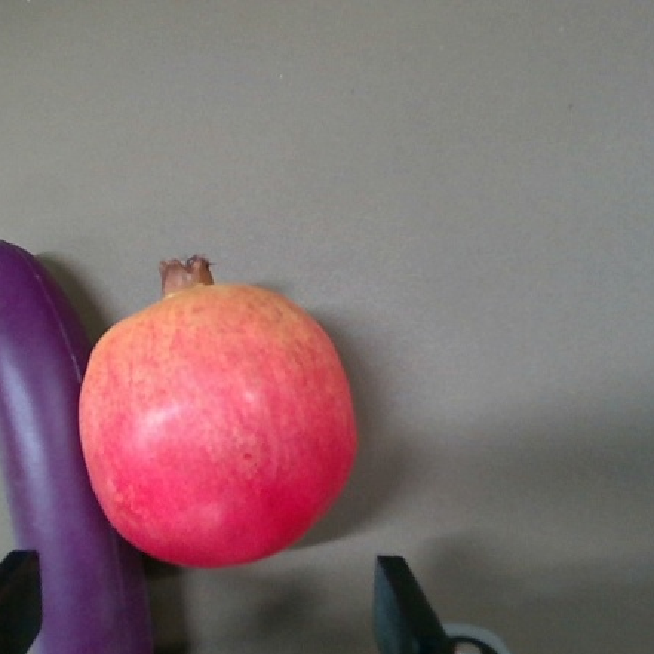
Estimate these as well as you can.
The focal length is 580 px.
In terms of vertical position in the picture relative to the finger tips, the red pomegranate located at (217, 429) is further up.
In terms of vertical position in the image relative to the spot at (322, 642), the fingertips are further up.
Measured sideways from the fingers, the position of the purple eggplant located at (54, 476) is 5 cm left.
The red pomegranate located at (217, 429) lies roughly 5 cm from the fingertips.
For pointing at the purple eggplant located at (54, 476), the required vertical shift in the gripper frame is up.
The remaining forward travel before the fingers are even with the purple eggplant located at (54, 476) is 2 cm.
